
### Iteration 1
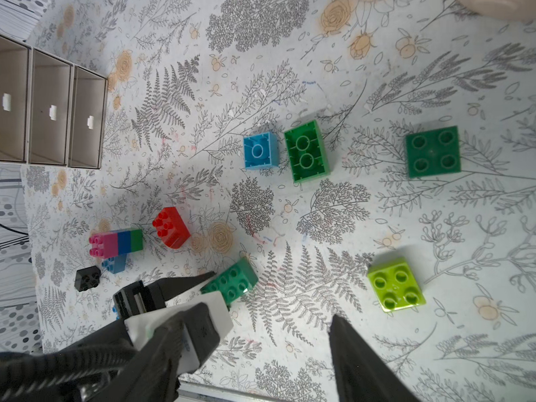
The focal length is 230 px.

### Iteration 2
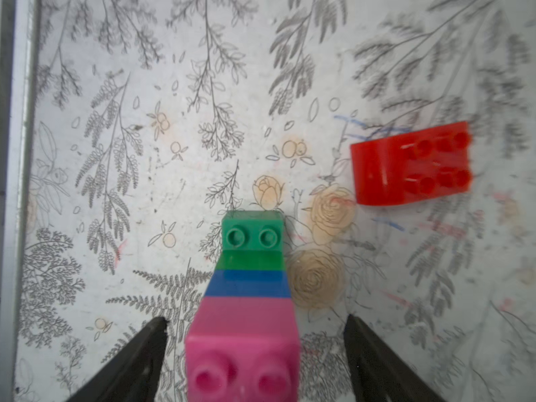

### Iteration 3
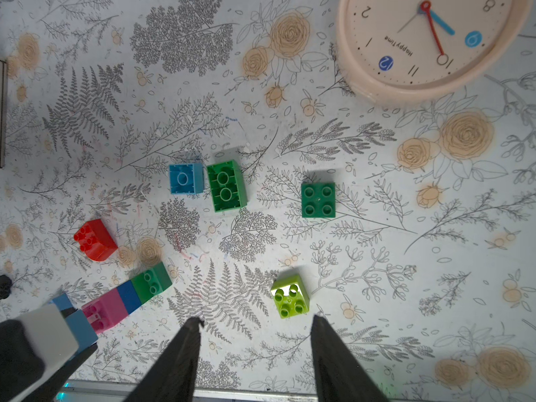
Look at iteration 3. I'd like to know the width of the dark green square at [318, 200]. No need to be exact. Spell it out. three centimetres
